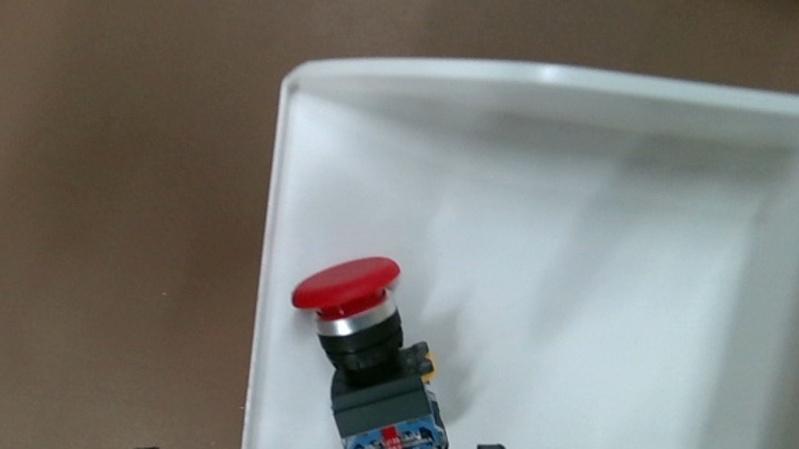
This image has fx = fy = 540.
Depth of the red button seen at (349, 287) from the viewer? Tell me briefly.
Answer: Depth: 20.0cm.
The red button seen at (349, 287) length? Tell me briefly.
Answer: About 4.2cm.
